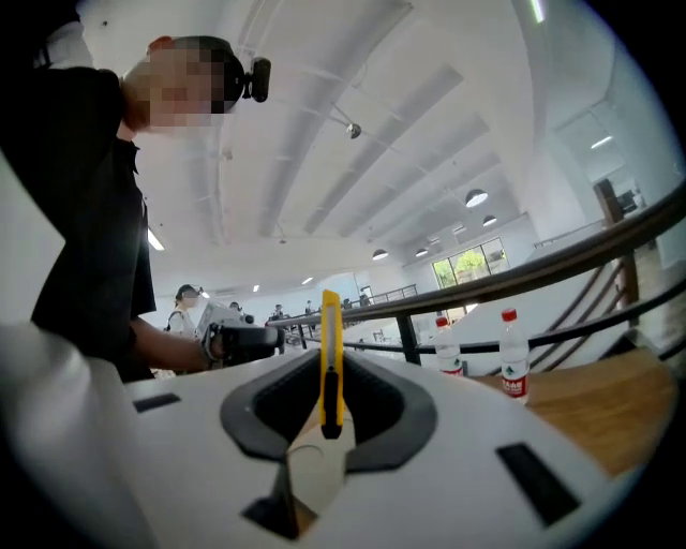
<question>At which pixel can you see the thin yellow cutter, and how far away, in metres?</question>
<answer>[332, 358], 0.1 meters</answer>
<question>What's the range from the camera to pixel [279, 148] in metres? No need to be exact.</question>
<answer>About 2.2 meters</answer>
